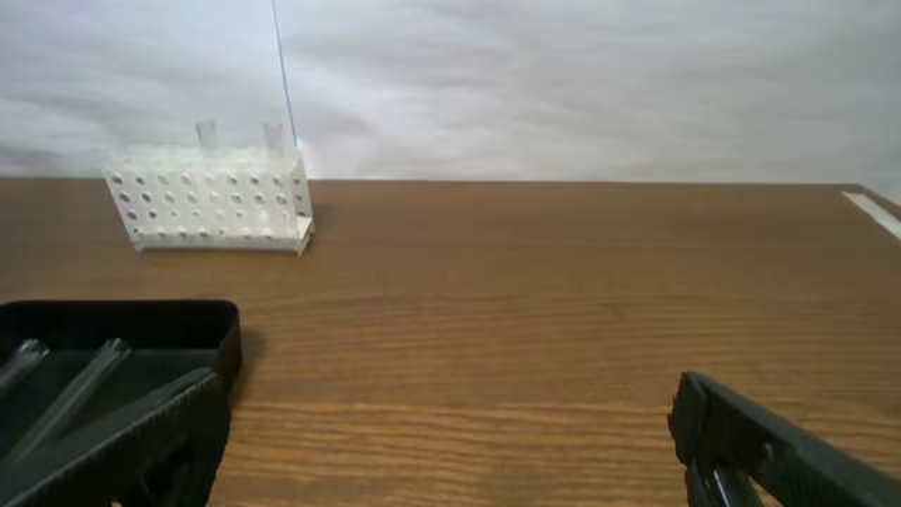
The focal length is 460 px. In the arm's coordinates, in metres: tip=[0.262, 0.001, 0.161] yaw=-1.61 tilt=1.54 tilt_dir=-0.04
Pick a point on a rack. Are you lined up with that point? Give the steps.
Rack: pixel (211, 202)
Spot straight below the gripper: below the image
Offset right in the image: about -0.243 m
Offset up in the image: about 0.347 m
Image right, in the arm's axes = (cos(yaw), sin(yaw)) = (cos(-1.61), sin(-1.61)) = (-0.039, -0.999)
Image up, in the arm's axes = (-sin(yaw), cos(yaw)) = (0.999, -0.039)
Move = offset right * image right + offset up * image up = -0.243 * (-0.039, -0.999) + 0.347 * (0.999, -0.039) = (0.356, 0.229) m
Goal = tip + move = (0.262, 0.001) + (0.356, 0.229) = (0.618, 0.230) m
Length of the move = sqrt(0.356^2 + 0.229^2) = 0.423 m
Lined up (within 0.02 m)? 0.423 >= 0.02, so no
